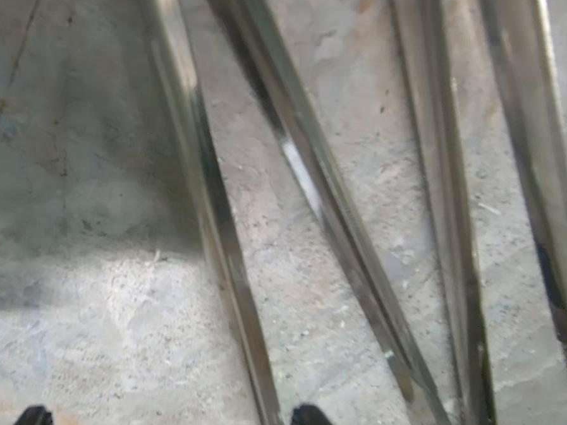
Input: Point (311, 134) closer than 20 centimeters to the lens? Reply YES or NO.
Output: YES.
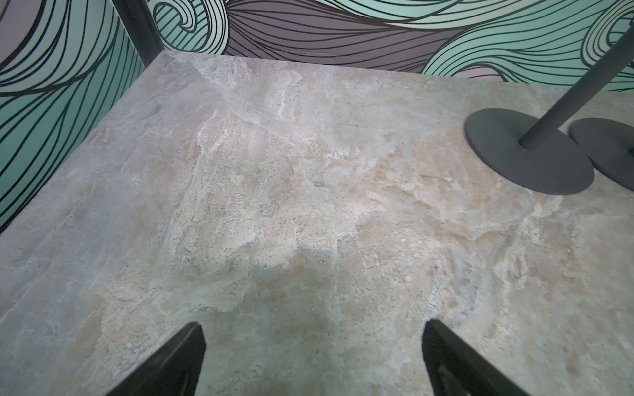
Input: Point (416, 221) closer than 41 centimeters to the lens? Reply YES or NO.
Output: YES.
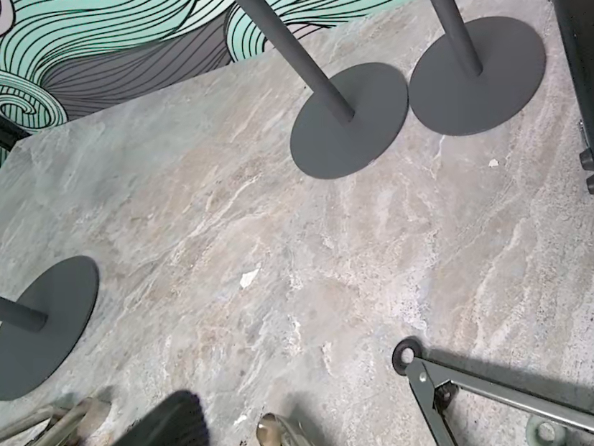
Input: Point (287, 360) closer than 64 centimeters to the lens? Reply YES or NO.
Output: YES.
